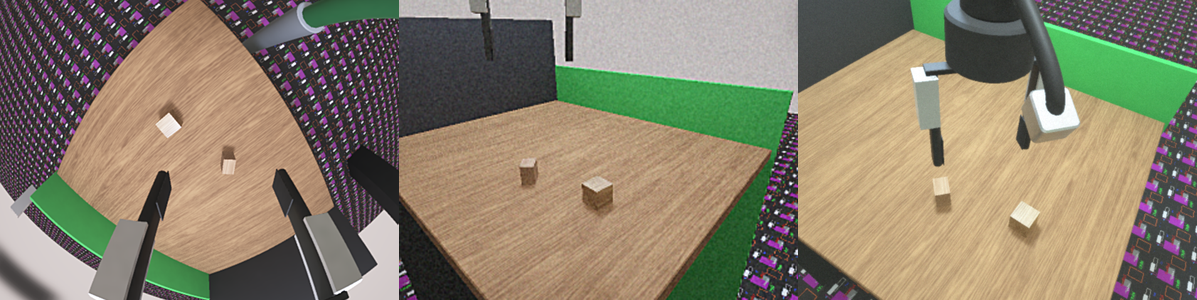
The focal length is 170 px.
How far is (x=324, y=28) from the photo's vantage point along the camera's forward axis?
877 millimetres

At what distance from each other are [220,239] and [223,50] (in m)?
0.659

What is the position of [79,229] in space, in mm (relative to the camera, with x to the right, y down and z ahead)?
(-445, 290, 461)

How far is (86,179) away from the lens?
1.655ft

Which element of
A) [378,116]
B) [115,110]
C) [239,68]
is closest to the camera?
[239,68]

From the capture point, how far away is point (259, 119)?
1.323ft

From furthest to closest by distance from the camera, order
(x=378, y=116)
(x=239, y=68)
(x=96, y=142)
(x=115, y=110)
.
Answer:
(x=378, y=116), (x=96, y=142), (x=115, y=110), (x=239, y=68)

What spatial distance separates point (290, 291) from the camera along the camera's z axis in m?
0.435

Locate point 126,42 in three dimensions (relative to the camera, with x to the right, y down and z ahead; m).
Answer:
(-0.574, -0.811, 1.019)

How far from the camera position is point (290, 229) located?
0.608 meters

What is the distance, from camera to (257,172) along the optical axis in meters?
0.473

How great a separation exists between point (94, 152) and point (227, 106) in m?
0.414

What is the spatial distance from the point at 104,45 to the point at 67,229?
129.5cm

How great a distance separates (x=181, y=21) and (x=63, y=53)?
152.3cm

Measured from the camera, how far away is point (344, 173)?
1516 mm

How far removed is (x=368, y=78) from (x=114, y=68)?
8.083 feet

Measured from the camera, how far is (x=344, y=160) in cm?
143.1

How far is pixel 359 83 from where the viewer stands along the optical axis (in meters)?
1.045

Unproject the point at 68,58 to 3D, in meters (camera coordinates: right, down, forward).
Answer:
(-1.200, -0.806, 1.034)

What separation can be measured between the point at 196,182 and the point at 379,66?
2294 mm

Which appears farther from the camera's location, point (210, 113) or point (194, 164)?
point (194, 164)
